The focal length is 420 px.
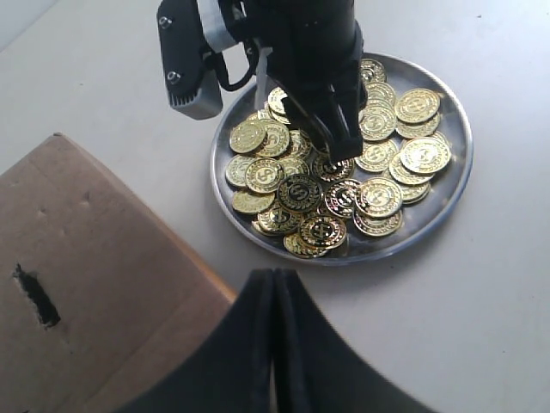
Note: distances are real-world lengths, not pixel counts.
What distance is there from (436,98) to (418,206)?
9.4cm

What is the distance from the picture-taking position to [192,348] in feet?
0.60

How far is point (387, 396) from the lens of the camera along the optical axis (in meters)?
0.06

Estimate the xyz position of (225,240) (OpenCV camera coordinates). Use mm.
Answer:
(-37, 41, 326)

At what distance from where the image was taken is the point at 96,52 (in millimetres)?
486

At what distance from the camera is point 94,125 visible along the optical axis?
42.6 cm

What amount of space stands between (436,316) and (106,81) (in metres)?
0.39

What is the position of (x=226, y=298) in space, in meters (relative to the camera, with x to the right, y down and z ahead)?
(-0.021, 0.050, 0.191)

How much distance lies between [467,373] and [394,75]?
0.23 m

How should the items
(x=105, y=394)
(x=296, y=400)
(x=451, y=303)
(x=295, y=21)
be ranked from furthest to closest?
1. (x=451, y=303)
2. (x=295, y=21)
3. (x=105, y=394)
4. (x=296, y=400)

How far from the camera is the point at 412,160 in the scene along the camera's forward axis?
12.45 inches

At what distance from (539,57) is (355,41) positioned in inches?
8.02

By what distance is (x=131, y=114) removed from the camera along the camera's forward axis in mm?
423

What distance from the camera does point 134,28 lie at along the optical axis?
1.620 ft

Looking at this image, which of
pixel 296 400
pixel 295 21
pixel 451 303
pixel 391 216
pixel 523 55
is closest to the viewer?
pixel 296 400

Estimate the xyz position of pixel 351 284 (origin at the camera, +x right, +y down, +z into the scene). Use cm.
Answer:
(5.3, 6.6, 28.8)

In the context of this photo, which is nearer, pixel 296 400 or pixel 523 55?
pixel 296 400

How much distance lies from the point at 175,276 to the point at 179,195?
16.5cm

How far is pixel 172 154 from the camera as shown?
38.4 cm

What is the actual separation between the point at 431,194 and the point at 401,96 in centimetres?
9.4

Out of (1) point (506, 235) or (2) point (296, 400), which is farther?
(1) point (506, 235)

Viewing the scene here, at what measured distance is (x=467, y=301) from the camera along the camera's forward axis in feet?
0.88

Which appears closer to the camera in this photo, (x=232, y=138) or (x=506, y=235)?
(x=506, y=235)
